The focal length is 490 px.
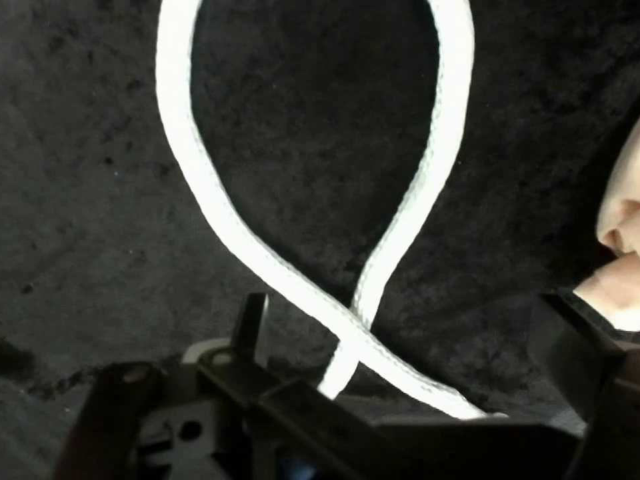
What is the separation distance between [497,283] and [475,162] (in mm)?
67

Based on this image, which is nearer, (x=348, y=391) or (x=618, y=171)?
(x=618, y=171)

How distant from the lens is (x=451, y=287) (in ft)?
0.830

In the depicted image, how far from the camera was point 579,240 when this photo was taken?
0.242 meters

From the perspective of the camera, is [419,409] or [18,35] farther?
[419,409]

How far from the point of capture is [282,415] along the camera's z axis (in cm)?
8.8

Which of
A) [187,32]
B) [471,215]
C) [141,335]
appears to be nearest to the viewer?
[187,32]

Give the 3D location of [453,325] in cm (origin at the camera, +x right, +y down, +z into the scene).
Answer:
(7.1, 4.6, 26.3)

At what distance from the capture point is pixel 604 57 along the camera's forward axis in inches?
8.12

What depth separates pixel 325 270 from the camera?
249mm

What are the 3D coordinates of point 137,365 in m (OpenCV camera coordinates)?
(-0.041, 0.028, 0.108)

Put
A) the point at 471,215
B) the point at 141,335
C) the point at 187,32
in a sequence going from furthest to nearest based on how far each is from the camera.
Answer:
the point at 141,335
the point at 471,215
the point at 187,32

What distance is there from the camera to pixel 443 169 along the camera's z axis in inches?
8.76

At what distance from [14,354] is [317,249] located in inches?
7.17

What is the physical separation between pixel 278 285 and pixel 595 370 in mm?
152

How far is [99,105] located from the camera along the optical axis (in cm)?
21.2

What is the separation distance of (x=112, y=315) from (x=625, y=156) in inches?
9.98

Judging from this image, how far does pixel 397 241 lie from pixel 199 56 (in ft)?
0.400

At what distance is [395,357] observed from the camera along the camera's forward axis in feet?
0.886

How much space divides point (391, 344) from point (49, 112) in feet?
0.667

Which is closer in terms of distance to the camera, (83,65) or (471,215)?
(83,65)

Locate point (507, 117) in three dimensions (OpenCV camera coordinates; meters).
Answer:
(0.082, -0.054, 0.217)

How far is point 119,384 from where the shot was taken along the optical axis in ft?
0.335
